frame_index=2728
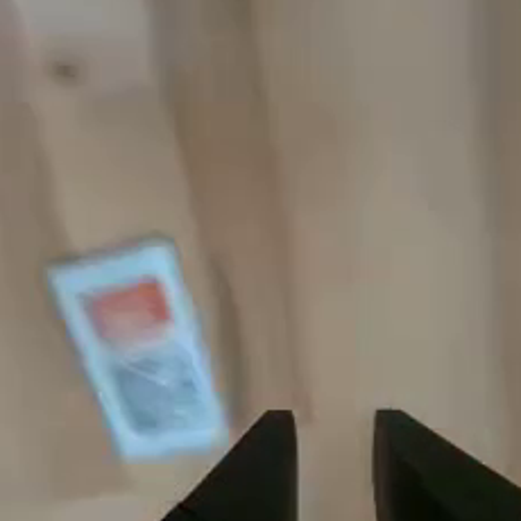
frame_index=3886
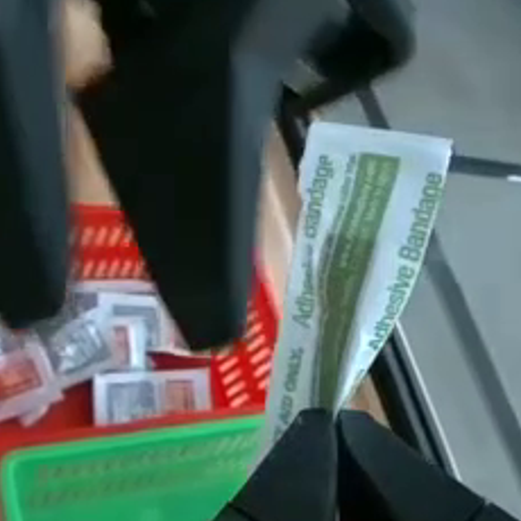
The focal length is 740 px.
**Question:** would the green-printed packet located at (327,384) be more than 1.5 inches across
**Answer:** No.

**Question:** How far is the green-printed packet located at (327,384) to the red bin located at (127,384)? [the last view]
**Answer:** About 10.6 inches apart.

